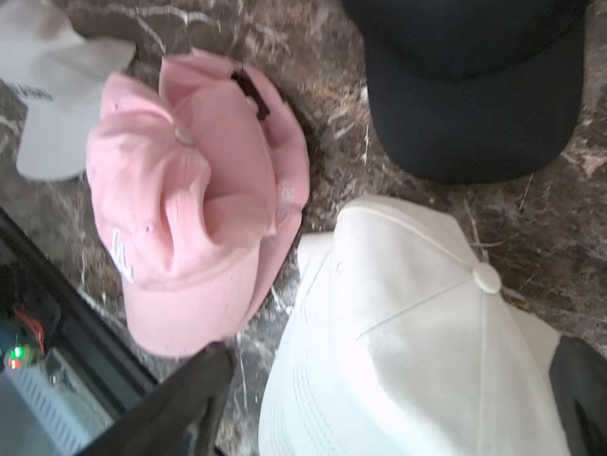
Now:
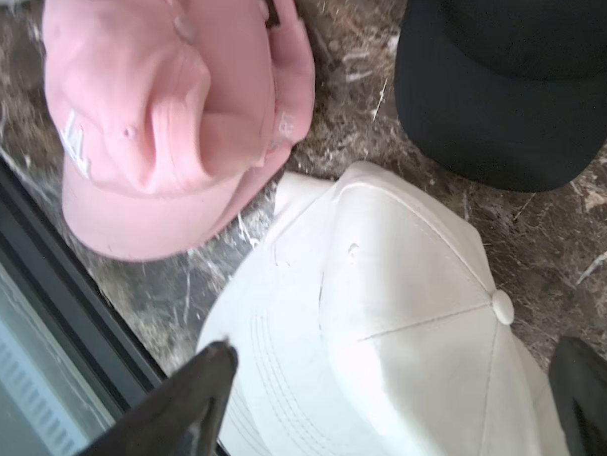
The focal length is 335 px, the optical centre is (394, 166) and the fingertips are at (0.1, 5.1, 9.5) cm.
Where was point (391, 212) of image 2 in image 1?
[365, 222]
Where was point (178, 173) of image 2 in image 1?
[192, 250]
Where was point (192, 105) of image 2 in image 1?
[195, 191]
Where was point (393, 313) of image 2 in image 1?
[376, 309]
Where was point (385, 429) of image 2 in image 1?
[387, 421]
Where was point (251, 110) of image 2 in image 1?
[252, 187]
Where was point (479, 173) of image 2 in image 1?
[467, 175]
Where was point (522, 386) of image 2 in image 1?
[521, 349]
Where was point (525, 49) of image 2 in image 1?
[464, 50]
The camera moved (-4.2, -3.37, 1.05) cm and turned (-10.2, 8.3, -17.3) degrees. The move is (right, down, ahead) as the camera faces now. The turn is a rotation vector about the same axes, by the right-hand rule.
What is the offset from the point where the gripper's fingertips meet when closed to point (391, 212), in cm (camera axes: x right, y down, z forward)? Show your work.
Same point in image 1: (365, 222)
Lens distortion: small
With the camera's turn undone = (365, 222) rotated by (10.2, -8.3, 17.3) degrees = (310, 145)
Shift in x = 310 - 391 = -81 px
Pixels from centre = 310 - 394 = -84 px
Depth = (focal length × move right - pixels from centre × move ahead) / shift = (335 × (-4.2) - (-84) × 1.05) / (-81) = (-1407 - (-88.2)) / (-81) = -1318.8 / (-81) = 16.3 cm
Right of the camera = (x - centre x) × depth / focal length = (391 - 394) × 16.3 / 335 = -0.1 cm
Down from the camera = (y - centre y) × depth / focal length = (212 - 166) × 16.3 / 335 = 2.2 cm
From the fingertips = (right, down, depth) - fingertips = (-0.1, 2.2, 16.3) - (0.1, 5.1, 9.5) = (-0.2, -2.9, 6.8) cm
Between the fingers? no
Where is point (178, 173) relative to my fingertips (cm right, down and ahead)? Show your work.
Same point in image 1: (192, 250)
Lens distortion: small
With the camera's turn undone = (192, 250) rotated by (10.2, -8.3, 17.3) degrees = (114, 118)
Shift in x = 114 - 178 = -64 px
Pixels from centre = 114 - 394 = -280 px
Depth = (focal length × move right - pixels from centre × move ahead) / shift = (335 × (-4.2) - (-280) × 1.05) / (-64) = (-1407 - (-294)) / (-64) = -1113 / (-64) = 17.4 cm
Right of the camera = (x - centre x) × depth / focal length = (178 - 394) × 17.4 / 335 = -11.2 cm
Down from the camera = (y - centre y) × depth / focal length = (173 - 166) × 17.4 / 335 = 0.4 cm
From the fingertips = (right, down, depth) - fingertips = (-11.2, 0.4, 17.4) - (0.1, 5.1, 9.5) = (-11.3, -4.7, 7.9) cm
Between the fingers? no
